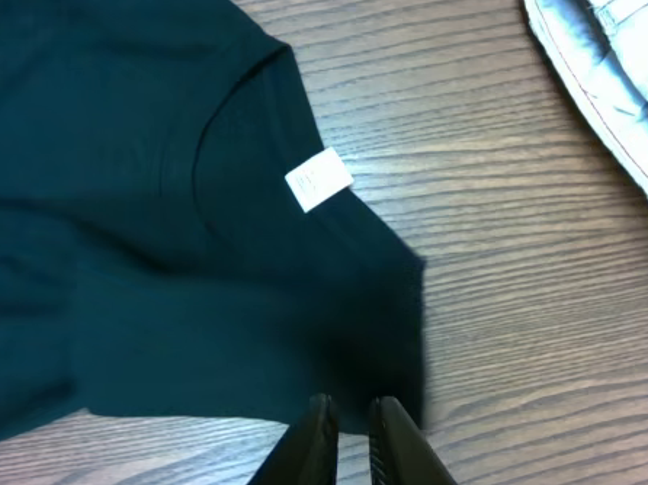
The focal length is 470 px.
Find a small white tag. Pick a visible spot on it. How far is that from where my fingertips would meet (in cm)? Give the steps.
Where the fingertips would meet: pixel (350, 420), depth ≈ 9.5 cm
Small white tag: pixel (318, 177), depth ≈ 29.8 cm
Ahead = object depth - fingertip depth = 29.8 - 9.5 = 20.3 cm
Right of the fingertips ≈ -2.1 cm
Down from the fingertips ≈ -7.9 cm
Straight-line distance = sqrt(ahead^2 + right^2 + down^2) = sqrt(20.3^2 + (-2.1)^2 + (-7.9)^2) = 21.9 cm
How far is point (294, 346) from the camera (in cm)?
28.7
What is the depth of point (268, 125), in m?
0.298
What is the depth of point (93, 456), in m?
0.275
